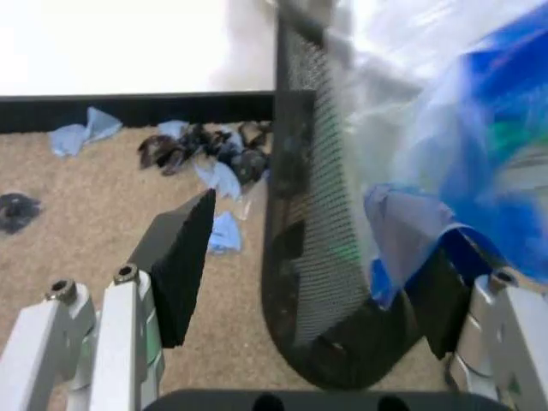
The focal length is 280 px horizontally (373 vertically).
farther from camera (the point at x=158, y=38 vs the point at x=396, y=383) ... the point at x=158, y=38
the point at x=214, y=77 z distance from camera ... 50.1 cm
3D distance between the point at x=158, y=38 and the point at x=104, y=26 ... 7.6 cm
